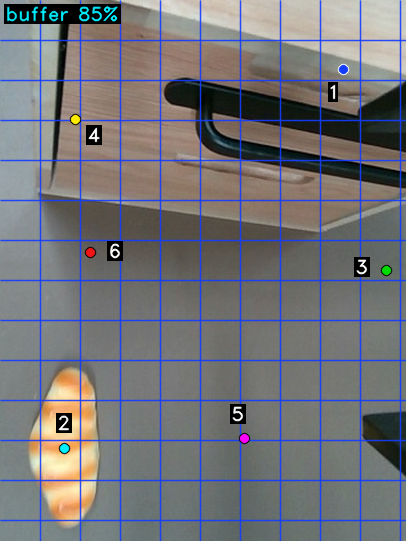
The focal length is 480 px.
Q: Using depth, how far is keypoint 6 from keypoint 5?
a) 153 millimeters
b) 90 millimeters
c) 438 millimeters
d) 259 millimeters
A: d
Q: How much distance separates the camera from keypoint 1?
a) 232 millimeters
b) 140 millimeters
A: a
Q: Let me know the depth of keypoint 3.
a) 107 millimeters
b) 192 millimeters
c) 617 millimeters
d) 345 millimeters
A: c
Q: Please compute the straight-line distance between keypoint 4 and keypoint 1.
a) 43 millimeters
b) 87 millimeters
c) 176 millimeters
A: c
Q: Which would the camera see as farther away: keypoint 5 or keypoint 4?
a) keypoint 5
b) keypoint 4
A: a
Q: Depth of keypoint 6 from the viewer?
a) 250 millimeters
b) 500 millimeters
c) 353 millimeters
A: b
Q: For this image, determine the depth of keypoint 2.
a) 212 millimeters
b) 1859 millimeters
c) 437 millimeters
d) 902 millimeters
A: c
